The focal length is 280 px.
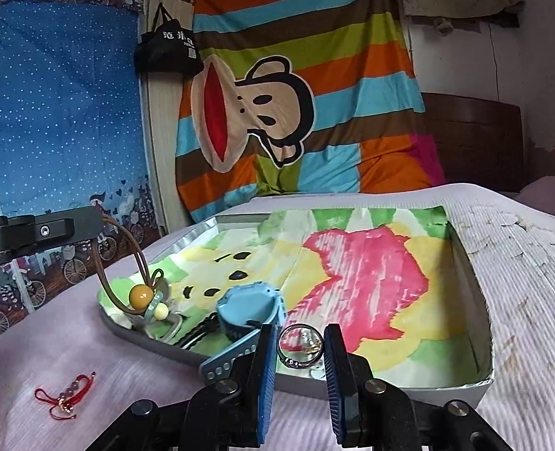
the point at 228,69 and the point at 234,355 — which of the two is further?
the point at 228,69

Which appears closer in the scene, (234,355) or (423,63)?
(234,355)

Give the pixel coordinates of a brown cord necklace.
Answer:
(130, 260)

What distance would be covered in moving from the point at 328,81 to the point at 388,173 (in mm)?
640

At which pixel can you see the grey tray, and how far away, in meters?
(466, 289), 0.204 meters

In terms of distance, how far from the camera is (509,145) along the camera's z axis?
3.674 ft

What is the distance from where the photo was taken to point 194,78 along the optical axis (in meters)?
1.36

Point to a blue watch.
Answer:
[248, 307]

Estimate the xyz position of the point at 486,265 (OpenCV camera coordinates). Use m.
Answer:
(0.224, 0.036, 0.238)

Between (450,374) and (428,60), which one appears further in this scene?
(428,60)

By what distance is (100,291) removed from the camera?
0.824 feet

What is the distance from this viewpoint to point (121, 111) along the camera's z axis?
989 mm

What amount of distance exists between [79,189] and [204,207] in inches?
26.56

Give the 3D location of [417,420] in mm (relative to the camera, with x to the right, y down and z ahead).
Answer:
(39, 54, 57)

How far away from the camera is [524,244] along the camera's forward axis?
0.774 feet

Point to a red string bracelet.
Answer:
[64,394]

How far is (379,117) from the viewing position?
1.25 meters

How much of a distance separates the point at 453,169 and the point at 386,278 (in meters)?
1.37

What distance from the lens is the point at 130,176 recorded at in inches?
42.13

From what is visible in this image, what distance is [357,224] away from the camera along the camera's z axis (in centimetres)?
34.6

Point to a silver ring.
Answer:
(300, 352)

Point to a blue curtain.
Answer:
(47,105)

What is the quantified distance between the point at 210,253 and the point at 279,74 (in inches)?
53.83
